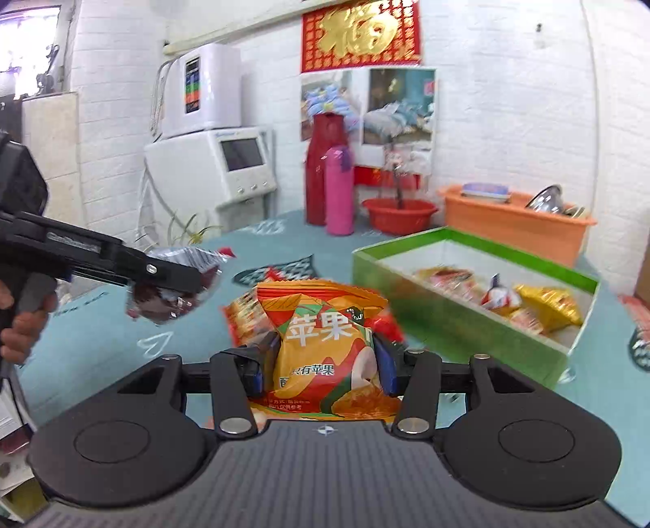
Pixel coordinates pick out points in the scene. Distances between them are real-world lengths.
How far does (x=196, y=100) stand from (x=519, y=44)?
905 mm

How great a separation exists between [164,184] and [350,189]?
667 mm

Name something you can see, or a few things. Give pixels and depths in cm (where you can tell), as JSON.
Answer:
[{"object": "orange apple-snack packet", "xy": [321, 342]}, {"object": "pink flask", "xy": [338, 190], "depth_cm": 64.0}, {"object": "red basin", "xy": [399, 215], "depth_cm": 63.5}, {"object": "orange tub", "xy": [515, 222], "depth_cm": 43.5}, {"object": "red vase", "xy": [319, 173]}, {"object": "green box", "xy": [458, 325], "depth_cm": 26.0}]

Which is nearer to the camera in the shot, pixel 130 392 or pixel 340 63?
pixel 130 392

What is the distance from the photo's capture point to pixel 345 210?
25.96 inches

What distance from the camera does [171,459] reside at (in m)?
0.043

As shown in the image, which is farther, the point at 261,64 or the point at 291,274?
the point at 261,64

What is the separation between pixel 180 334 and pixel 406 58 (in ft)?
2.552

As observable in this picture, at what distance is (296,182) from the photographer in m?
0.928

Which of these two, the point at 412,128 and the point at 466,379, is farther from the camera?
the point at 412,128

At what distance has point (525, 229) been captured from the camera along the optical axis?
431 mm

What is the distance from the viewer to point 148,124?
37.23 inches

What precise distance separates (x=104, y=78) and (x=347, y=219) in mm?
1042

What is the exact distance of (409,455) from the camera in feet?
0.159

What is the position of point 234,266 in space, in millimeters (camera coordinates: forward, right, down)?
(528, -169, 2)

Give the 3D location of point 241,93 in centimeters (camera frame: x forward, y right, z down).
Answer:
(90.6, -30.2, -60.3)

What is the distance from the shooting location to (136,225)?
3.334 feet

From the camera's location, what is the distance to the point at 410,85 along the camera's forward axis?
0.643m
